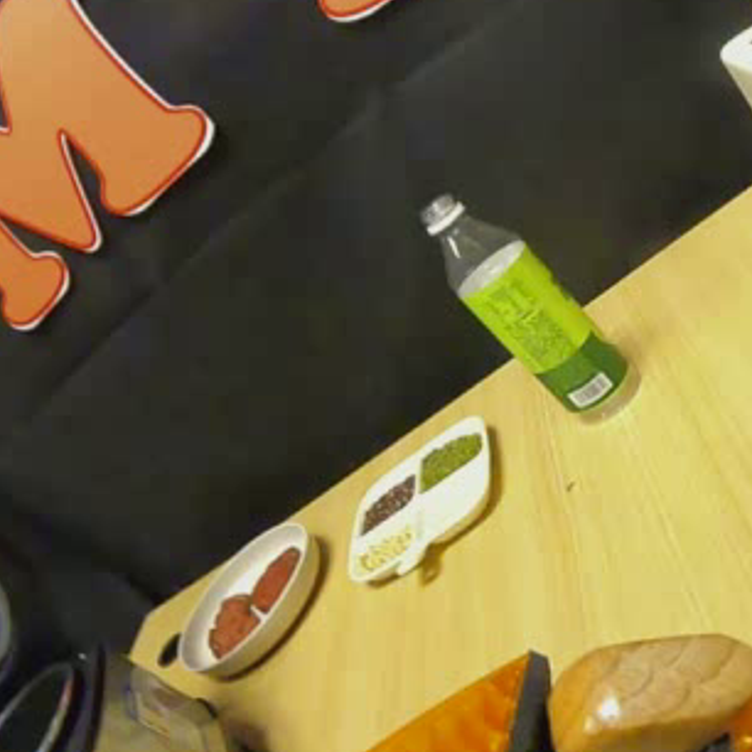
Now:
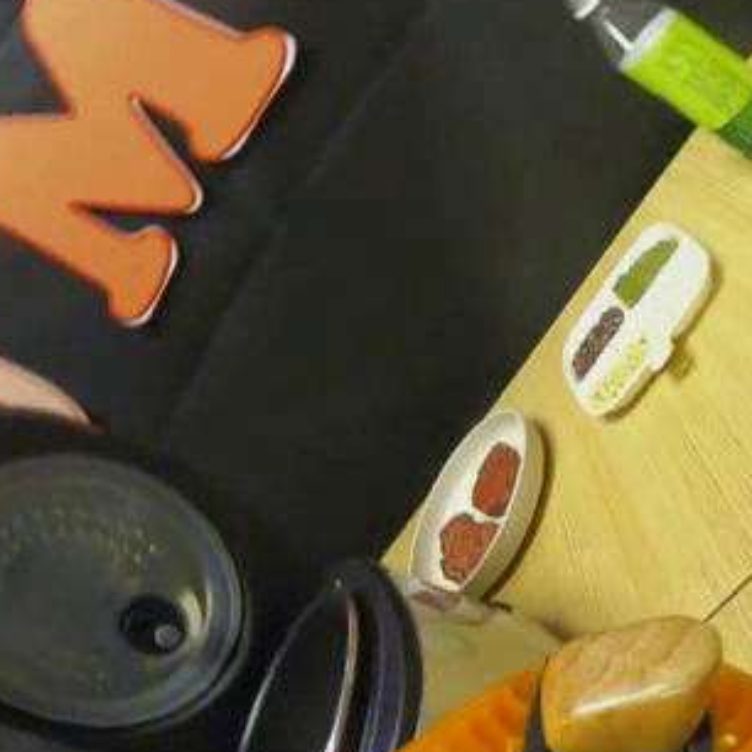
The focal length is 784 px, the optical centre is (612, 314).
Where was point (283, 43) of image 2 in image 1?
[203, 125]
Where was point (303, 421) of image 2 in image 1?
[141, 459]
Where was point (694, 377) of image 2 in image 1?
[433, 587]
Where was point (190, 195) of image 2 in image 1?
[90, 236]
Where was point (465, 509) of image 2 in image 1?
[244, 594]
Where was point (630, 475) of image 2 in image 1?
[352, 649]
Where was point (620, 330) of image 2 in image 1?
[406, 507]
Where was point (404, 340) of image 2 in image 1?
[244, 420]
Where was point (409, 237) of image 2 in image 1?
[270, 334]
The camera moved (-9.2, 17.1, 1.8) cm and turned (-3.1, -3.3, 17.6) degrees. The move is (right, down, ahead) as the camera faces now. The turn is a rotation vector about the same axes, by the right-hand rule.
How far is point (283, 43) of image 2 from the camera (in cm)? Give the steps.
In image 1: (203, 125)
Lens distortion: too large to triangulate
Depth: about 66.0 cm
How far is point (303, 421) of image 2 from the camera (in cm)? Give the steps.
In image 1: (141, 459)
Lens distortion: too large to triangulate
Depth: about 83.0 cm
